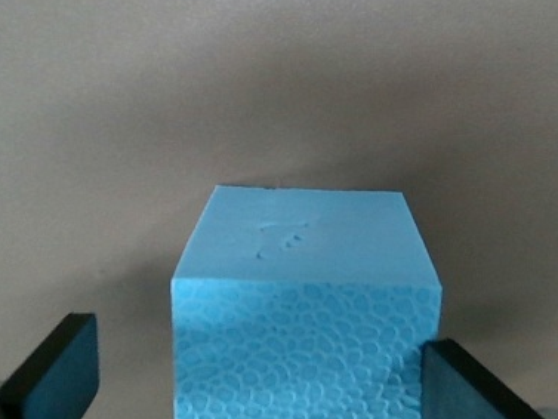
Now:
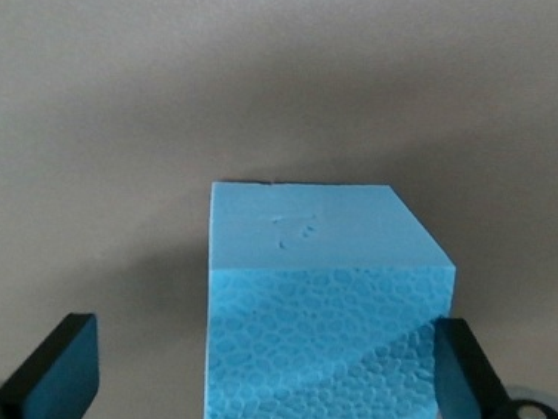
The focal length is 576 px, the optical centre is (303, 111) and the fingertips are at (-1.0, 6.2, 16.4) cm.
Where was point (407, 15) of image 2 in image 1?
[414, 8]
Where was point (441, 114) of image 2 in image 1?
[455, 113]
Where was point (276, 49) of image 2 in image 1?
[275, 50]
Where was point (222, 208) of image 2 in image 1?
[214, 213]
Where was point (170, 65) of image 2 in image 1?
[164, 71]
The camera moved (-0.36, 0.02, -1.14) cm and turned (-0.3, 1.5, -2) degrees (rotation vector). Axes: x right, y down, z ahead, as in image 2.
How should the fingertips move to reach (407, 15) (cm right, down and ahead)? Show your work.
Same point in image 1: (414, 8)
Lens distortion: small
Without the rotation = (414, 8) rotated by (0.3, -1.5, 2) degrees = (402, 9)
Disparity in y = 9 − 15 = -6 px, too small to triangulate
Depth by eye ≈ 17.9 cm
Right of the camera = (x − centre x) × depth ÷ focal length = (407 − 303) × 17.9 ÷ 576 = 3.2 cm
Down from the camera = (y − centre y) × depth ÷ focal length = (15 − 111) × 17.9 ÷ 576 = -3.0 cm
Offset = (right, down, depth) − fingertips = (3.2, -3.0, 17.9) − (-1.0, 6.2, 16.4) = (4.2, -9.2, 1.5) cm
Is that point where the fingertips would close? no
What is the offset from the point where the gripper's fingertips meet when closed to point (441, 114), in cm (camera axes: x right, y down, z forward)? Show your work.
Same point in image 1: (455, 113)
Lens distortion: small
Without the rotation = (455, 113) rotated by (0.3, -1.5, 2) degrees = (439, 115)
Disparity in x = 439 − 441 = -2 px, too small to triangulate
Depth by eye ≈ 18.5 cm
Right of the camera = (x − centre x) × depth ÷ focal length = (441 − 303) × 18.5 ÷ 576 = 4.4 cm
Down from the camera = (y − centre y) × depth ÷ focal length = (114 − 111) × 18.5 ÷ 576 = 0.1 cm
Offset = (right, down, depth) − fingertips = (4.4, 0.1, 18.5) − (-1.0, 6.2, 16.4) = (5.4, -6.1, 2.1) cm
Is that point where the fingertips would close? no
